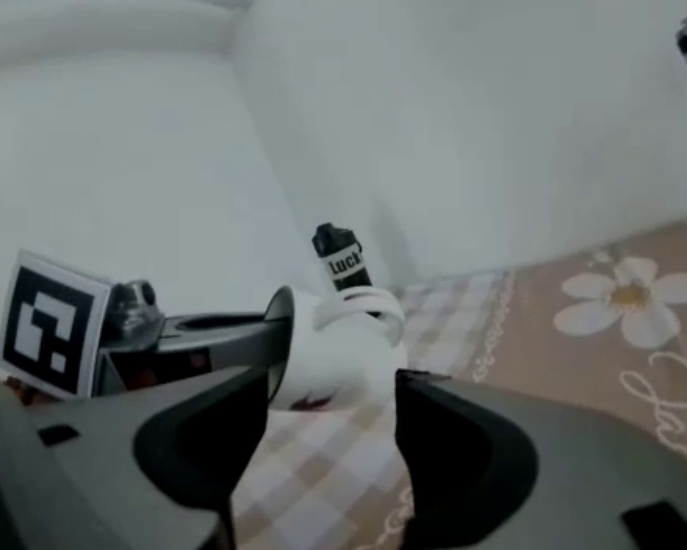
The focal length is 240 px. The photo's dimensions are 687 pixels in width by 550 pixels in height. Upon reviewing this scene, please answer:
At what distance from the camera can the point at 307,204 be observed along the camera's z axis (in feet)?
2.305

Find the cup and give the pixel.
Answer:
(337, 337)

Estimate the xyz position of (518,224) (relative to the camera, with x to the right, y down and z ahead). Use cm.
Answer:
(31.5, -8.3, 36.4)

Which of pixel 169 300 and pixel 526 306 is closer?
pixel 526 306

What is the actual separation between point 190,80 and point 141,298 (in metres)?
0.926

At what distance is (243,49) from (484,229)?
39.40 inches

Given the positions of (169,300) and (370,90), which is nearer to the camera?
(370,90)

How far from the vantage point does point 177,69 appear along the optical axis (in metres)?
0.548

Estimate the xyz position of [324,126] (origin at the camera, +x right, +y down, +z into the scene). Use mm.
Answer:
(-46, -387, 542)

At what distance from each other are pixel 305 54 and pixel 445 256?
63.9 centimetres

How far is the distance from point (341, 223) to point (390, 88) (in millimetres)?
357

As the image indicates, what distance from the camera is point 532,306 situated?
0.263 metres

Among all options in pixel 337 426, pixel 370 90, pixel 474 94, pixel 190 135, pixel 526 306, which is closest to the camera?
pixel 337 426

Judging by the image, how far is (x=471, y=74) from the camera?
0.984 ft

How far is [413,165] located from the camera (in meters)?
0.447

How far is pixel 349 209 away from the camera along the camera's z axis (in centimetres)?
60.3

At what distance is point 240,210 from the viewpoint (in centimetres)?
65.7

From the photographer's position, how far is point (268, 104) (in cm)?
63.7
